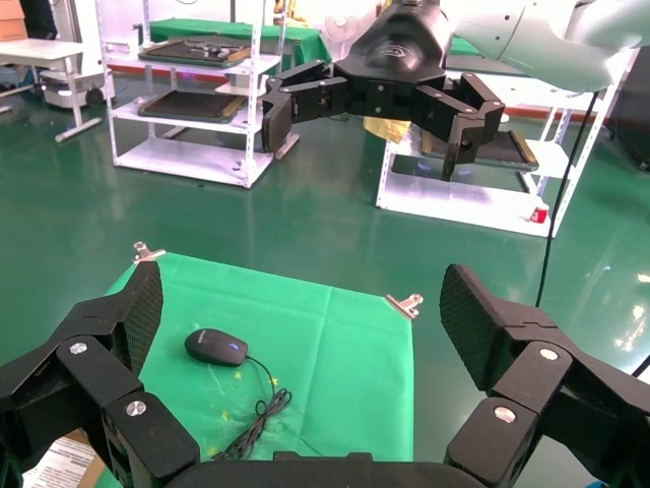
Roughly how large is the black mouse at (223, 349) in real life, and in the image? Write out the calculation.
Actual size ≈ 10.3 cm
Opposite edges: (187, 338), (246, 357)
Size in the image = √((246 − 187)² + (357 − 338)²) = 62 px
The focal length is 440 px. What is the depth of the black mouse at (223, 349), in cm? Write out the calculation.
Distance from the camera = focal length × actual size ÷ size in the image = 440 × 10.3 ÷ 62 = 73.1 cm
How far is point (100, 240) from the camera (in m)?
2.02
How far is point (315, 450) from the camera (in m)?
0.61
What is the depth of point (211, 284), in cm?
91.3
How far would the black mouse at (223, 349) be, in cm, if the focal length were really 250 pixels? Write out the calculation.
Distance from the camera = focal length × actual size ÷ size in the image = 250 × 10.3 ÷ 62 = 41.5 cm
